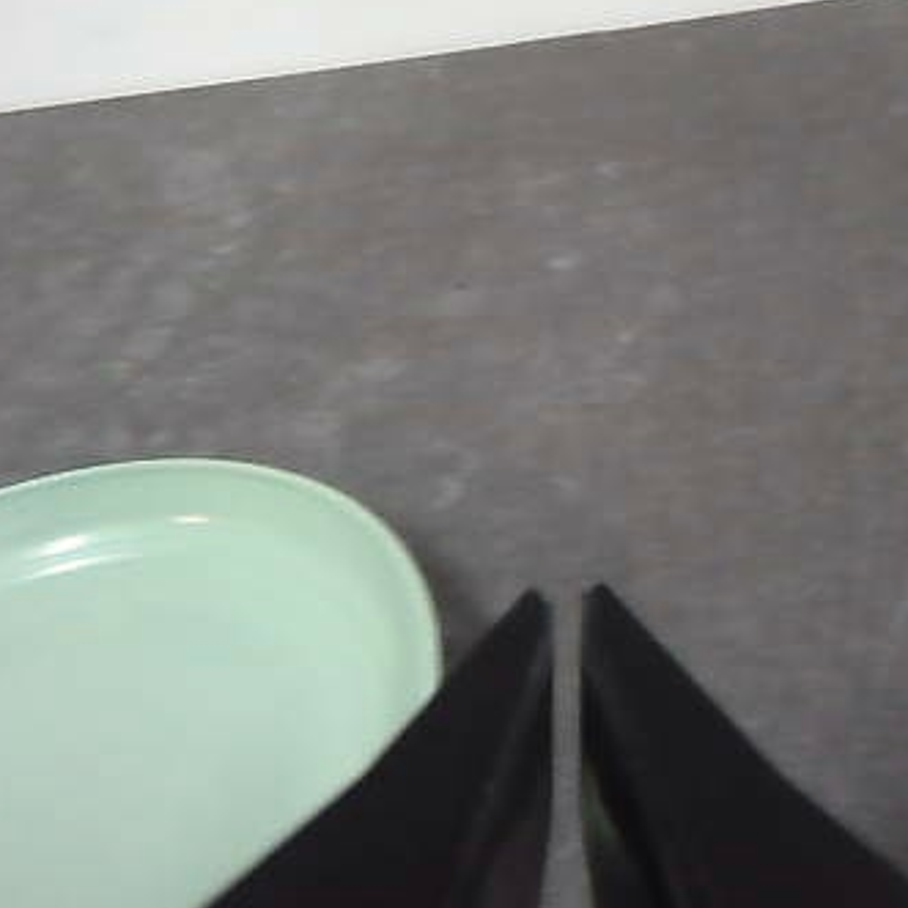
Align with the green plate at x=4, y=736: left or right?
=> The green plate at x=4, y=736? left.
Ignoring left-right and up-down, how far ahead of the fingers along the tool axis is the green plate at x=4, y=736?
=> 0.139 metres or so.
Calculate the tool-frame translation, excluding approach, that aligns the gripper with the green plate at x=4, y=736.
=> Move the gripper 0.134 metres left and 0.125 metres down.
